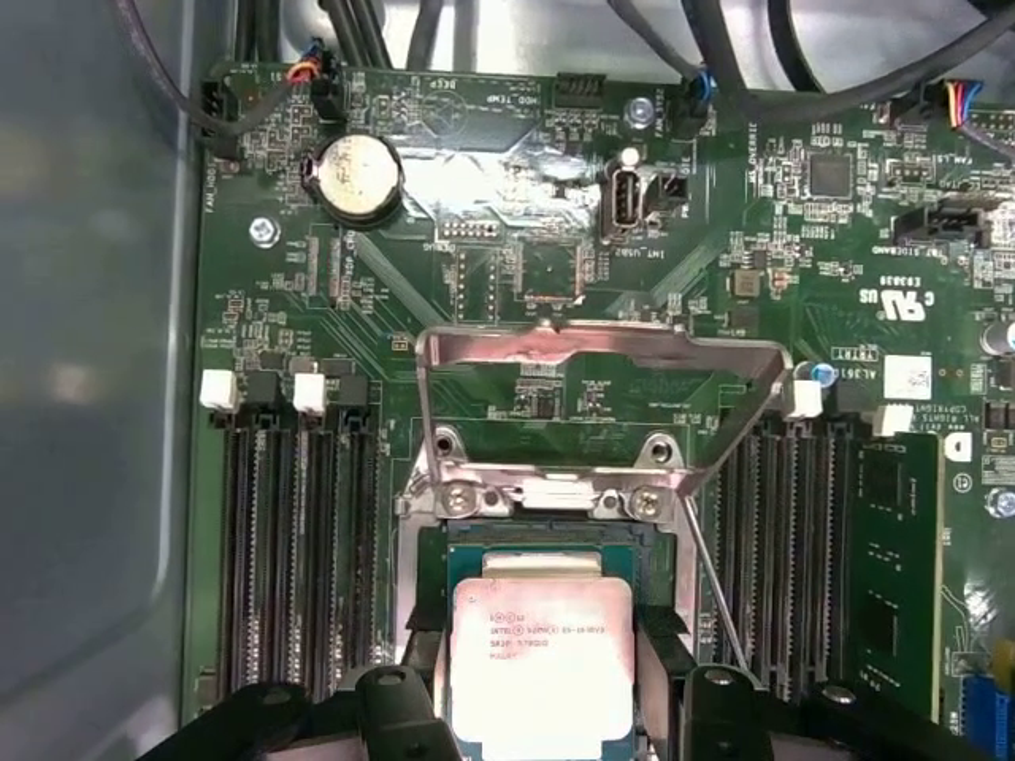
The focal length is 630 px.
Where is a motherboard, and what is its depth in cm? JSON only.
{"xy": [608, 302], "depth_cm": 16.3}
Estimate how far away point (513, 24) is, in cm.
17.7
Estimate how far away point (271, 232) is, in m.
0.158
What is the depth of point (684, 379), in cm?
16.3
